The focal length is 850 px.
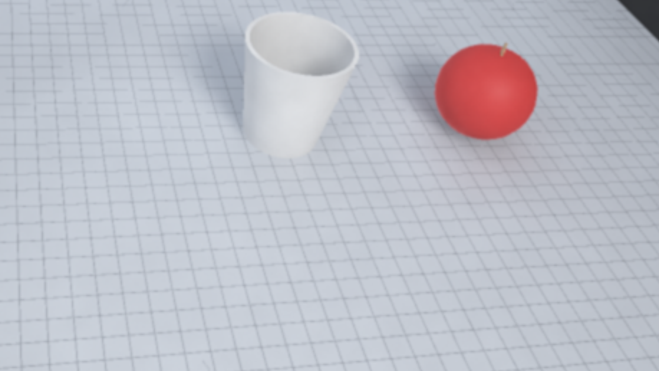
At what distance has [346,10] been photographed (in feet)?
2.550

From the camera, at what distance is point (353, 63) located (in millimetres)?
571

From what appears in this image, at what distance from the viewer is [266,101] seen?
571 millimetres

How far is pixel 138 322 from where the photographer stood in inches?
18.80

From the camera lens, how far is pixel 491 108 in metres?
0.631

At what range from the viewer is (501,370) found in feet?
1.700

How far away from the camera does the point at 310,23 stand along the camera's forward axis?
1.985ft

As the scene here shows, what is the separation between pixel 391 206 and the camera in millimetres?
598
